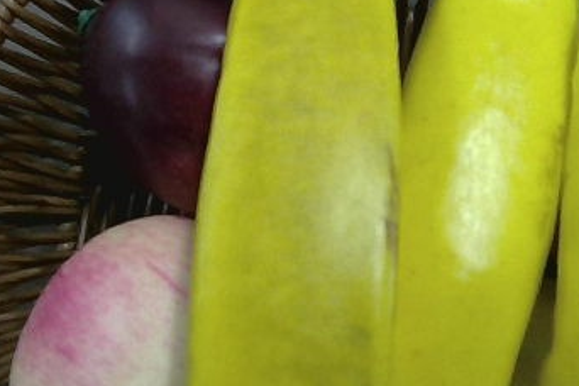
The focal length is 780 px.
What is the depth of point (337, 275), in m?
0.141
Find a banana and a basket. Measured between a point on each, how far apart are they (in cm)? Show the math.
Banana: at (295, 217), depth ≈ 14.3 cm
Basket: at (5, 198), depth ≈ 23.5 cm
Difference in the image plane ≈ 7.9 cm
Depth difference = 23.5 − 14.3 = 9.2 cm
Straight-line distance = √(difference in the image plane² + depth difference²) = √(7.9² + 9.2²) = 12.1 cm
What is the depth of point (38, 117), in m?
0.237
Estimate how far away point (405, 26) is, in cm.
24.8
